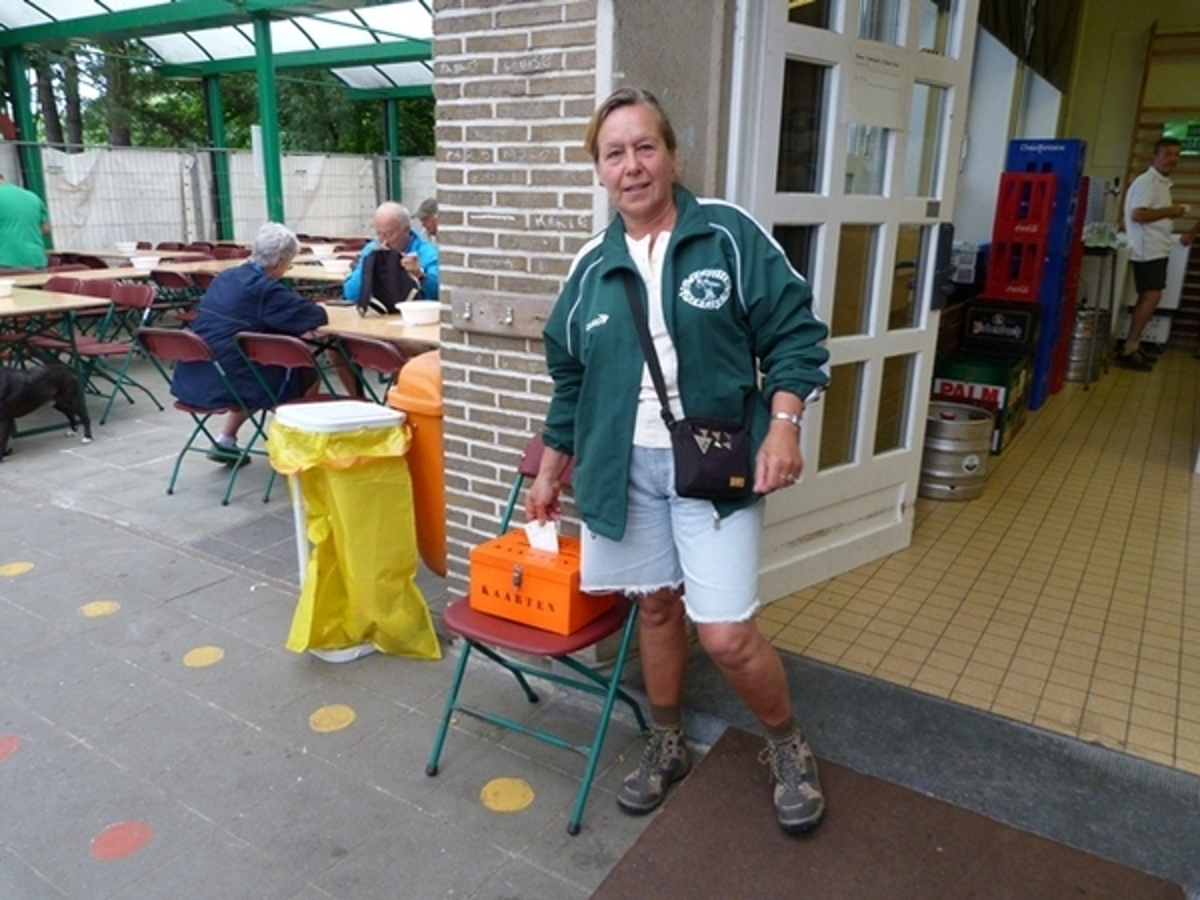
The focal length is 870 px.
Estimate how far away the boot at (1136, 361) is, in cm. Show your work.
Endpoints: (1117, 355), (1154, 362)
True size ≈ 31.0 cm
Size in pixels = √((1154 − 1117)² + (362 − 355)²) = 38 px
Distance from the camera = focal length × true size ÷ size in pixels = 870 × 31.0 ÷ 38 = 709.7 cm
